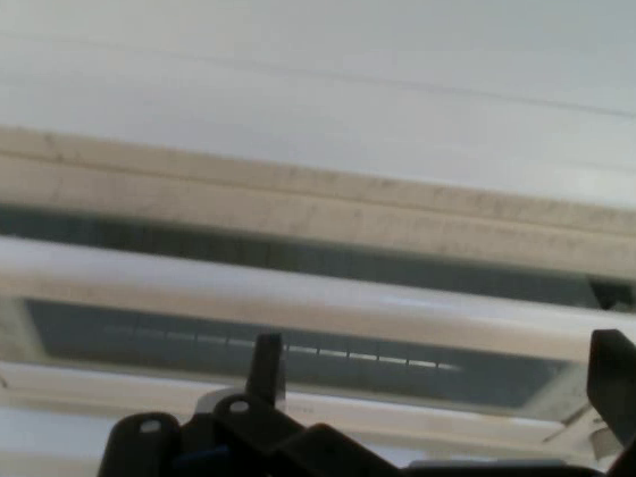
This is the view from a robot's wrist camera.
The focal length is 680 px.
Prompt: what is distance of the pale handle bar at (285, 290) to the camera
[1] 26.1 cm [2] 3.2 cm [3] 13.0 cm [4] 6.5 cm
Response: [1]

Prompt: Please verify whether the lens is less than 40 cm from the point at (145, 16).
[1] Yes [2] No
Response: [1]

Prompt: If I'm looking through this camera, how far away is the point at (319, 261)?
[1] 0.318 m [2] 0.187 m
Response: [1]

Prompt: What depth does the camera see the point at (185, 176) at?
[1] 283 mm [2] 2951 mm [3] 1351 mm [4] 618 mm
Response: [1]

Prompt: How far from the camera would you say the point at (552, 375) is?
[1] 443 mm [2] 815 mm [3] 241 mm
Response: [1]

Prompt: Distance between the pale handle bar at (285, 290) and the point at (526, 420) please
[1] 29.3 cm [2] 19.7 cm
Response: [1]

